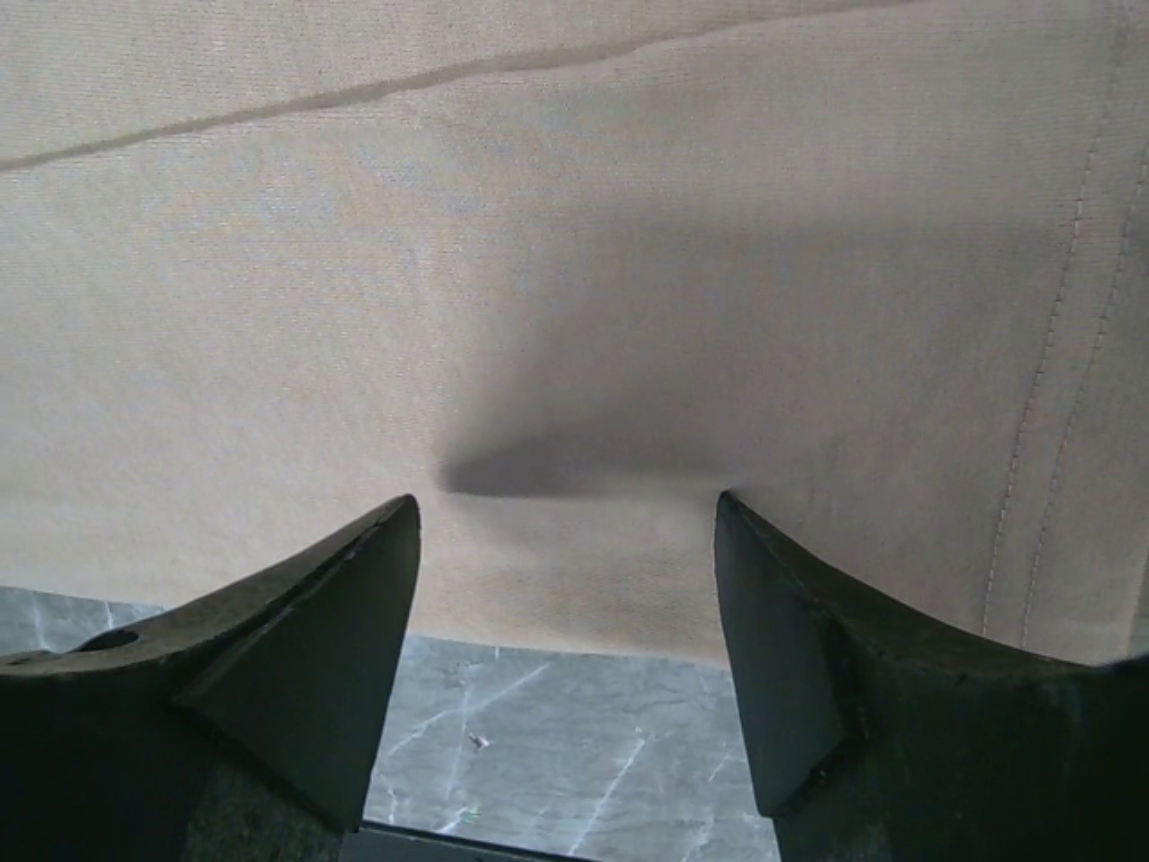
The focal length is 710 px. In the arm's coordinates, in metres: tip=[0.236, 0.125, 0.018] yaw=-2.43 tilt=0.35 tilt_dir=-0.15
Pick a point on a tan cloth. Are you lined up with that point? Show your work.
Tan cloth: pixel (596, 264)
Where the gripper would land: (573, 491)
Gap right in the image ~ 0.005 m
Gap up in the image ~ 0.054 m
Image right, in the arm's axes = (cos(yaw), sin(yaw)) = (cos(-2.43), sin(-2.43)) = (-0.757, -0.653)
Image up, in the arm's axes = (-sin(yaw), cos(yaw)) = (0.653, -0.757)
Move = gap right * image right + gap up * image up = 0.005 * (-0.757, -0.653) + 0.054 * (0.653, -0.757) = (0.031, -0.044) m
Target = tip + move = (0.236, 0.125) + (0.031, -0.044) = (0.267, 0.081) m
Length of the move = sqrt(0.031**2 + (-0.044)**2) = 0.054 m
Lined up (within 0.02 m)? 0.054 >= 0.02, so no
